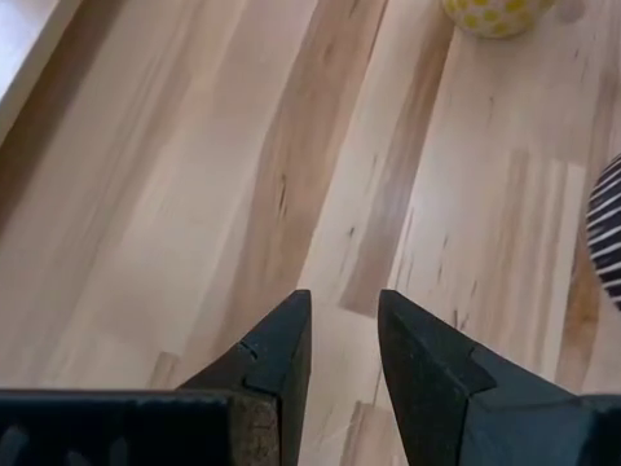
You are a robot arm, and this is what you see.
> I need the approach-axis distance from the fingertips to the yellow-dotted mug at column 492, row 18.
16.4 cm.
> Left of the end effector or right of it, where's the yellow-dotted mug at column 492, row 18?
Right.
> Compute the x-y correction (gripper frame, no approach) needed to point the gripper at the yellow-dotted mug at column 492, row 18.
Right: 9.0 cm; up: 9.1 cm.
